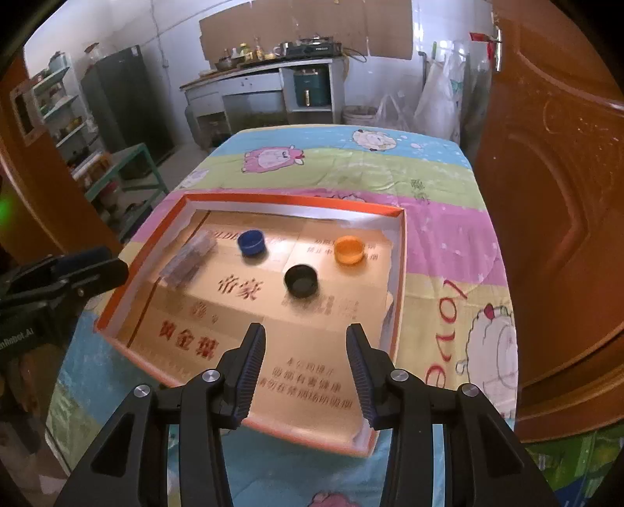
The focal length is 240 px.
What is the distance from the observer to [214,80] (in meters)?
1.24

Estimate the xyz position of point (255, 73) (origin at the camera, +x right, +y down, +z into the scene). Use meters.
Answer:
(-0.351, -1.293, 1.196)

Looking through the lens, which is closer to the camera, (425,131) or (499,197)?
(499,197)

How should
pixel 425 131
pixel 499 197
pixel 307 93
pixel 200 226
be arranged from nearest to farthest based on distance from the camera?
1. pixel 200 226
2. pixel 499 197
3. pixel 425 131
4. pixel 307 93

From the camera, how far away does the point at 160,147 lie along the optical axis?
81.98 inches

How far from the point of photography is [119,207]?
4.987ft

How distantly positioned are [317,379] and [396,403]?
0.388 ft

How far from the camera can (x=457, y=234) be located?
25.1 centimetres

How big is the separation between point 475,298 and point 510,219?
1.785 ft

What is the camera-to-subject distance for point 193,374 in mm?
186

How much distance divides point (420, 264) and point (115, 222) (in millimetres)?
2010

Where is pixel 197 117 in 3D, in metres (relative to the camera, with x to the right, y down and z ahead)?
(-0.913, -1.246, 1.567)

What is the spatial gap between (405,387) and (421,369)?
0.13 meters

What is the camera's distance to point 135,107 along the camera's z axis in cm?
156.5

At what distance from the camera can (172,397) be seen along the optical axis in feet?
0.22

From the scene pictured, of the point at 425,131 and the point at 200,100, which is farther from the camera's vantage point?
the point at 200,100

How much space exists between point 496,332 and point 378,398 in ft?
0.63

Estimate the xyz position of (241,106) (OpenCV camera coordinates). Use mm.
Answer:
(-536, -1311, 1595)

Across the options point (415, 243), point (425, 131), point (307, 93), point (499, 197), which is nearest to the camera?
point (415, 243)

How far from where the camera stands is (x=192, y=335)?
0.684 ft

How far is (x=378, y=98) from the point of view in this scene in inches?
57.88

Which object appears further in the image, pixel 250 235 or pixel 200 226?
pixel 200 226

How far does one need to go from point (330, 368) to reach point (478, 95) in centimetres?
157.0
